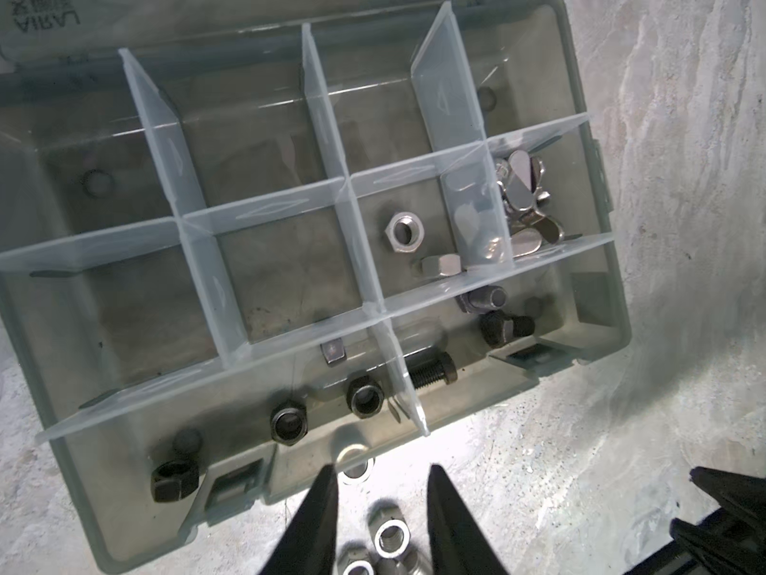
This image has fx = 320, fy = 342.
**Please report the distance between the fingertips and the case near (93, 497). I need it in m. Leave out the unit.**
0.137

